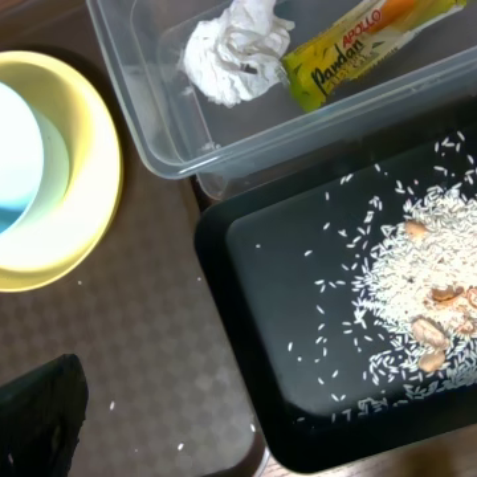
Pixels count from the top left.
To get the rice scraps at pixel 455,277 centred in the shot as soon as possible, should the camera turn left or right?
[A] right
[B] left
A
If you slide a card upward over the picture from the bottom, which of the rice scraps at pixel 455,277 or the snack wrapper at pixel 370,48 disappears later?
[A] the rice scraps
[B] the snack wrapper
B
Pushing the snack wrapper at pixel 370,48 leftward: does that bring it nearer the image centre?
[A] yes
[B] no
A
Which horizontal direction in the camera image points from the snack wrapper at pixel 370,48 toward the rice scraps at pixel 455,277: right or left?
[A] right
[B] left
A
